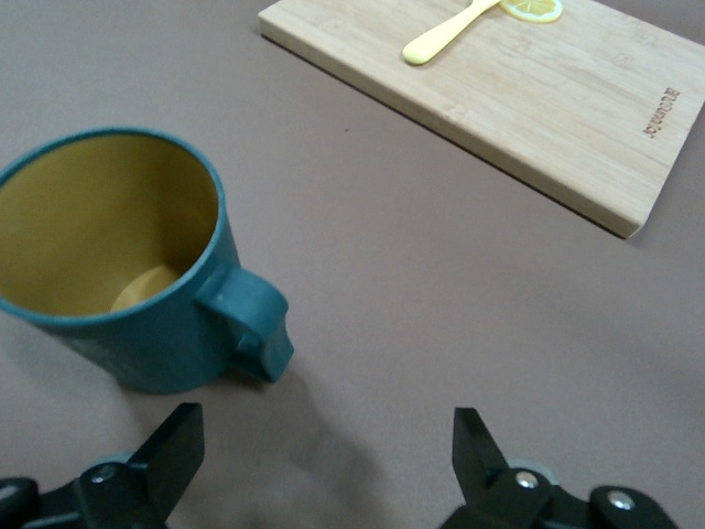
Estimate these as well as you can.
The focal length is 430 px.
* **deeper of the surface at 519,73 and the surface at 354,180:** the surface at 519,73
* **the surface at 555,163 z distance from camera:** 28.5 cm
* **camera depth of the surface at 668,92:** 33.6 cm
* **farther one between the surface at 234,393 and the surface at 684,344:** the surface at 684,344
